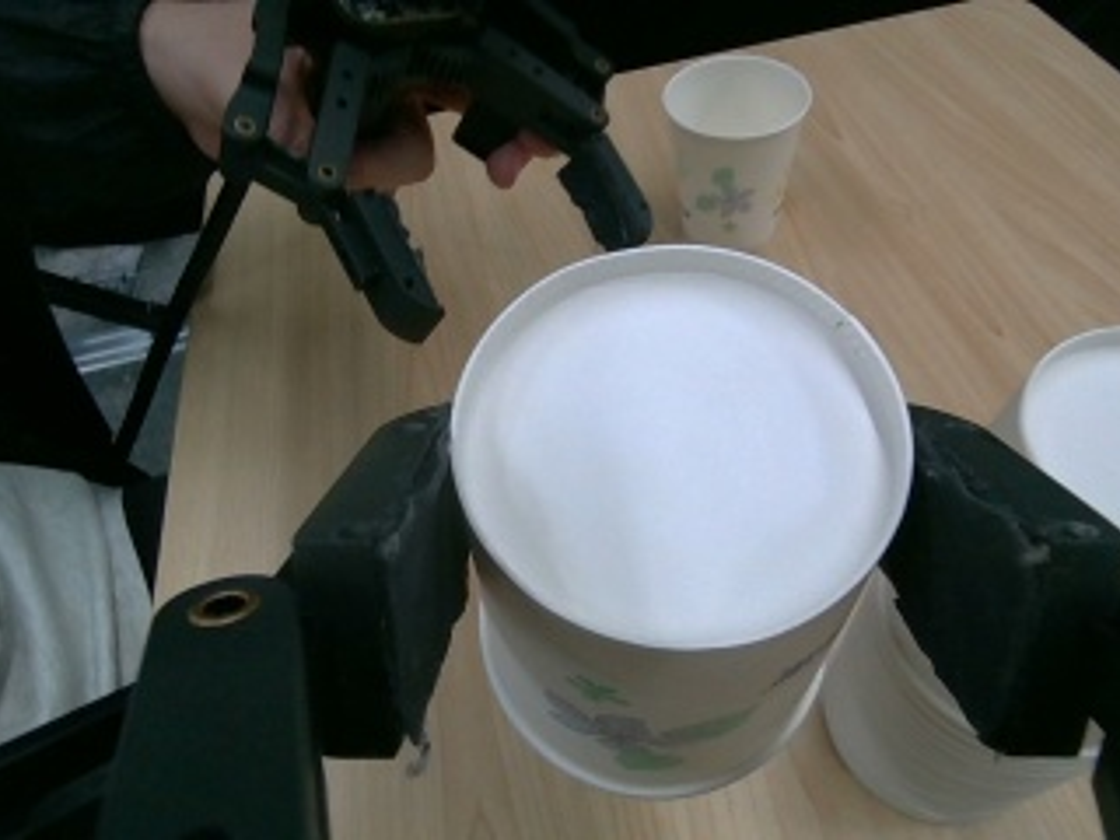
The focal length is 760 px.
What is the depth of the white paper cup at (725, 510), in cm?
8.0
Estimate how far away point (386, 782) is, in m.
0.28
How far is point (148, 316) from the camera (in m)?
1.26
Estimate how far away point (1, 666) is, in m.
0.31
